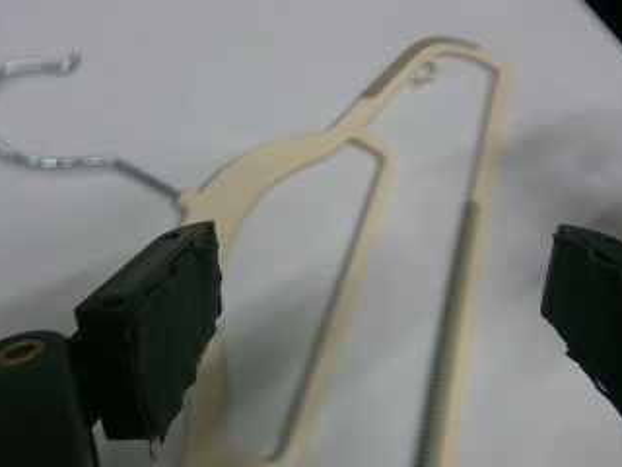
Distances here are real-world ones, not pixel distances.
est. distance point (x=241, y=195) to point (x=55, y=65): 8.8cm.
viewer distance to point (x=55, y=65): 17.3cm.
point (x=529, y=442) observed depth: 17.1cm.
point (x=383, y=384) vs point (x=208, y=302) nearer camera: Point (x=208, y=302).
